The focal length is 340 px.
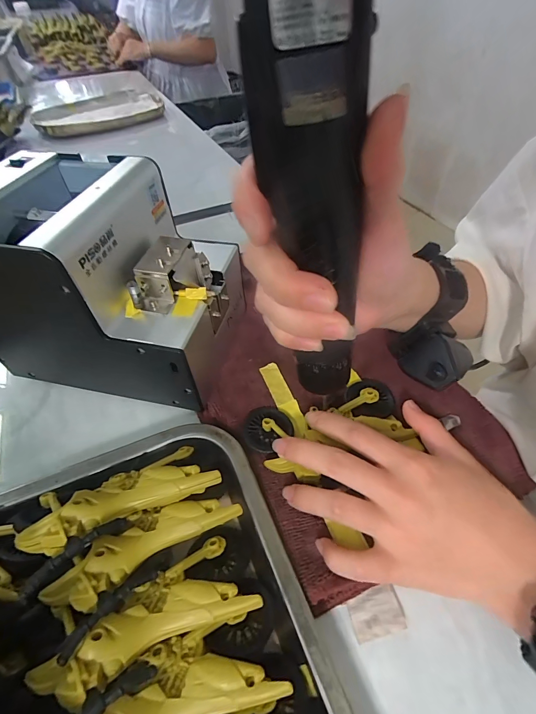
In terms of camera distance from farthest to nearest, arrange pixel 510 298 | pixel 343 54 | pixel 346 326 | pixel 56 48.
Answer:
pixel 56 48
pixel 510 298
pixel 346 326
pixel 343 54

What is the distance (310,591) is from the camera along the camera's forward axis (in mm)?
190

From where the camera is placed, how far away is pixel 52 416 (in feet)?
0.94

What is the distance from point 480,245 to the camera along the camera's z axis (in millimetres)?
300

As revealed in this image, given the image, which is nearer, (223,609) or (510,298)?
(223,609)

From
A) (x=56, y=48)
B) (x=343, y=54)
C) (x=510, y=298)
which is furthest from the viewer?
(x=56, y=48)

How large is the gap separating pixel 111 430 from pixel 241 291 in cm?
16.7

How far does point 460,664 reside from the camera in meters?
0.18

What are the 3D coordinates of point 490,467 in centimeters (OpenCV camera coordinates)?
(15.5, 7.7, 23.8)

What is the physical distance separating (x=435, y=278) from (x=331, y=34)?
169mm

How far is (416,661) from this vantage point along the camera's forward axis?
0.606 ft

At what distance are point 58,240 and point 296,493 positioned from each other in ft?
0.66

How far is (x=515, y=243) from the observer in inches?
10.06

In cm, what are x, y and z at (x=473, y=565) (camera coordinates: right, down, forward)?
(10.7, 10.9, 17.9)

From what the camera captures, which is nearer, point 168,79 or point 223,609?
point 223,609

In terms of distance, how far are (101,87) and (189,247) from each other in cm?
141.2

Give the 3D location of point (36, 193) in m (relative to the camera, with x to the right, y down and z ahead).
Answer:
(-0.172, -0.122, 0.255)

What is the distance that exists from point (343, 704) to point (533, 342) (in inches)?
10.18

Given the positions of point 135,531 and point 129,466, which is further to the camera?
point 129,466

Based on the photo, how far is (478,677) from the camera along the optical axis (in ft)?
0.59

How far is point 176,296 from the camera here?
0.829 ft

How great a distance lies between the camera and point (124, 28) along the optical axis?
1225mm

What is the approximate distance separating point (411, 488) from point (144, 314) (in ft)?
0.67
